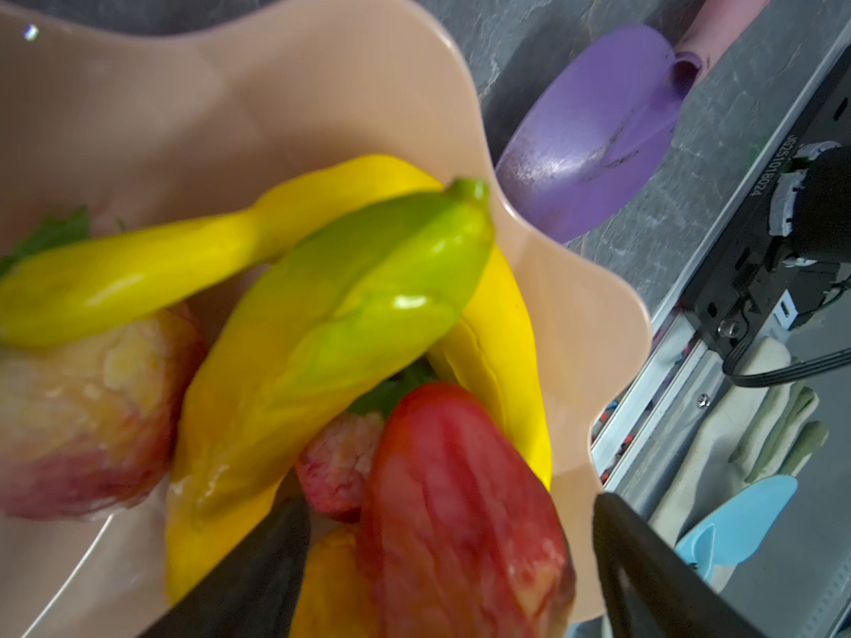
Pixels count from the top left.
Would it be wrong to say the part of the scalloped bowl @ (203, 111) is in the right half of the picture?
Yes
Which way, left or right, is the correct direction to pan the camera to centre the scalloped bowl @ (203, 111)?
Left
